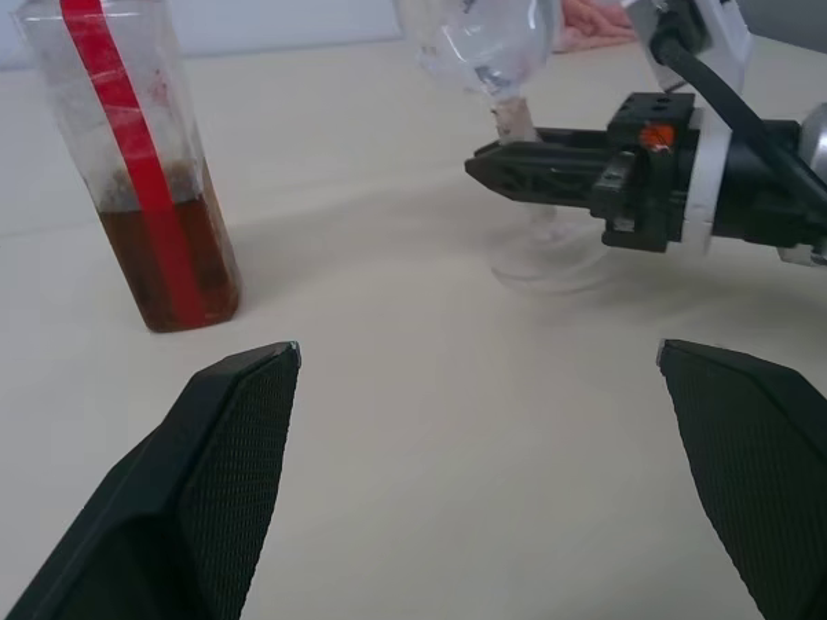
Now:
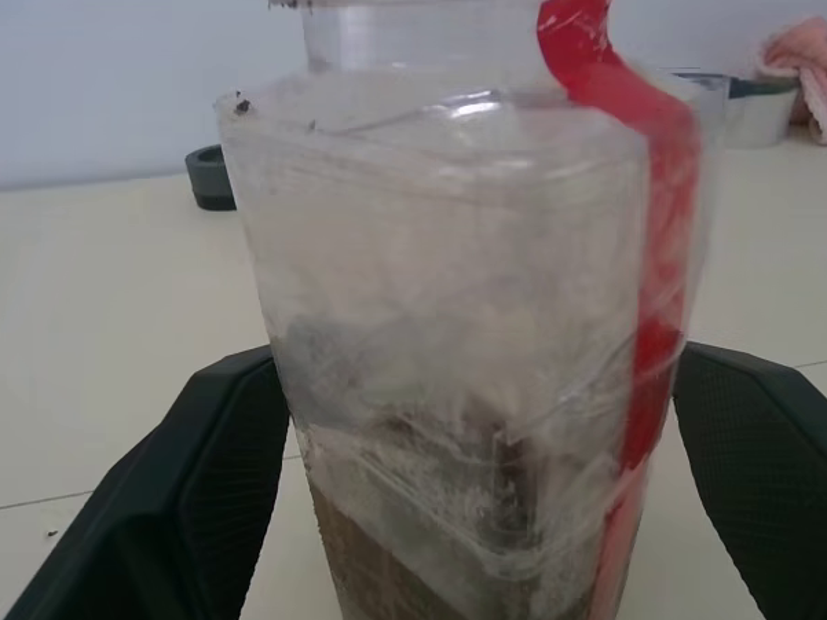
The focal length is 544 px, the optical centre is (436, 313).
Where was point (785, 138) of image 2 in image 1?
hidden
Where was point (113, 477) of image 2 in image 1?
on the gripper
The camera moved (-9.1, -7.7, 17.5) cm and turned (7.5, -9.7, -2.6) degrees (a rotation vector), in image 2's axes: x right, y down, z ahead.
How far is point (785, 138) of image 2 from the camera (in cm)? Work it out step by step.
Match in image 1: hidden, so can't triangulate
Estimated depth ≈ 47.8 cm
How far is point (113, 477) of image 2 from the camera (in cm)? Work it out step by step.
Match in image 1: it moves with the camera, so can't triangulate
Estimated depth ≈ 6.0 cm
